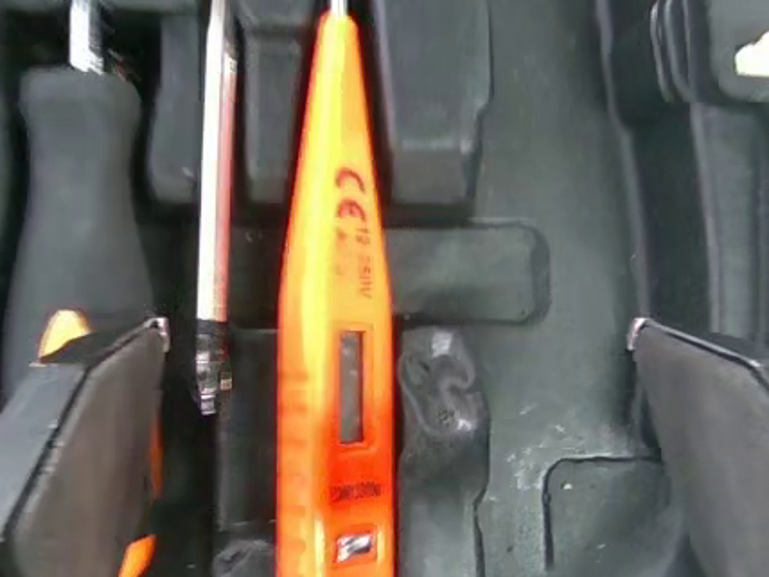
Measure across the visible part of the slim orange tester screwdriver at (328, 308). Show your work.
True span ~ 1.8 cm
Opposite edges: (279, 308), (390, 308)
Apparent span = 390 - 279 = 111 px
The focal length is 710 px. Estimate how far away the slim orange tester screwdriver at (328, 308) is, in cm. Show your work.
Distance = focal length * true span / apparent span = 710 * 1.8 / 111 = 11.5 cm
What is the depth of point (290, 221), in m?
0.11
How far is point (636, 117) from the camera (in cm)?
13.5
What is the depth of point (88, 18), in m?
0.11
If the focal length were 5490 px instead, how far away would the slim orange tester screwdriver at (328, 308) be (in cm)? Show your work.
Distance = focal length * true span / apparent span = 5490 * 1.8 / 111 = 89.0 cm
